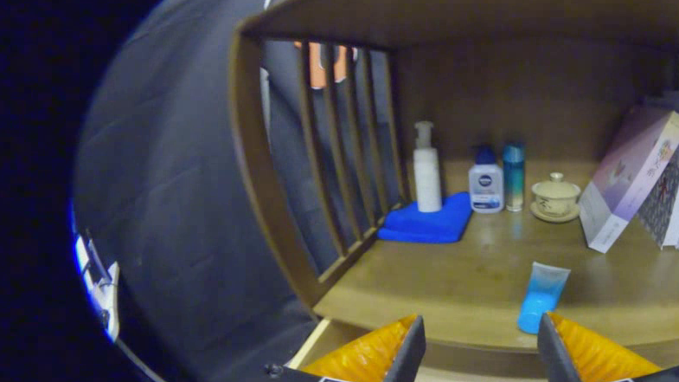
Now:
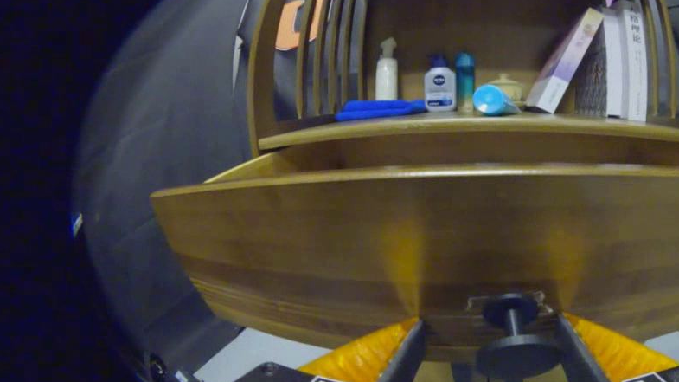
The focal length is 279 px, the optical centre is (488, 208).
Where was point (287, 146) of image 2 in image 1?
[340, 318]
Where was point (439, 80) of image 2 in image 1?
[485, 180]
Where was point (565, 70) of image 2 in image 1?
[627, 207]
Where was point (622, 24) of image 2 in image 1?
out of view
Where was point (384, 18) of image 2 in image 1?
[413, 85]
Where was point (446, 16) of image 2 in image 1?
[488, 85]
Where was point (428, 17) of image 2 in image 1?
[466, 87]
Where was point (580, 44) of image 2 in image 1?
[652, 172]
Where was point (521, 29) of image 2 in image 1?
[580, 105]
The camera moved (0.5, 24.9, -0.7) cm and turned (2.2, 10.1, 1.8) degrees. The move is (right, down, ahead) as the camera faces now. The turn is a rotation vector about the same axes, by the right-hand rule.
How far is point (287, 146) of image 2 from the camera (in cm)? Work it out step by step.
Match in image 1: (340, 318)
Lens distortion: too large to triangulate
Depth ≈ 24.4 cm
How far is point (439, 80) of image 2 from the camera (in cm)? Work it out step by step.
Match in image 1: (485, 180)
Lens distortion: too large to triangulate
Depth ≈ 48.3 cm
